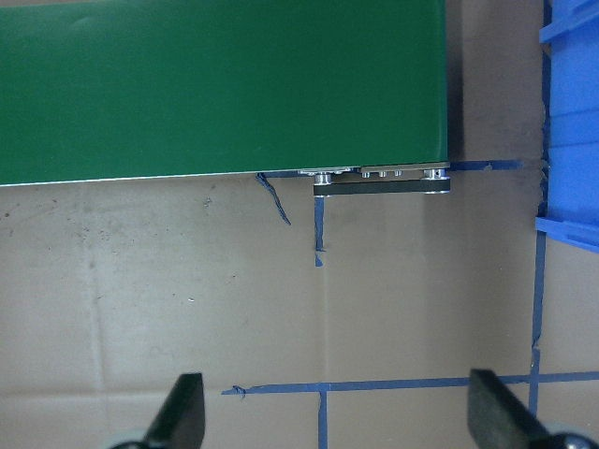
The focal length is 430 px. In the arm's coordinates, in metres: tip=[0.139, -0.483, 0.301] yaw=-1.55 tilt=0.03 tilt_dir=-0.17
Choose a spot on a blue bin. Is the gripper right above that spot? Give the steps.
Blue bin: pixel (571, 222)
Spot straight below the gripper: (312, 259)
Gap right in the image ≈ 0.239 m
Gap up in the image ≈ 0.041 m
Image right, in the arm's axes = (cos(yaw), sin(yaw)) = (cos(-1.55), sin(-1.55)) = (0.021, -1.000)
Image up, in the arm's axes = (-sin(yaw), cos(yaw)) = (1.000, 0.021)
Move = gap right × image right + gap up × image up = 0.239 × (0.021, -1.000) + 0.041 × (1.000, 0.021) = (0.046, -0.238) m
New position = tip + move = (0.139, -0.483) + (0.046, -0.238) = (0.185, -0.721) m
Length of the move = √(0.046² + (-0.238)²) = 0.242 m
Lined up (within 0.02 m)? 0.242 ≥ 0.02, so no
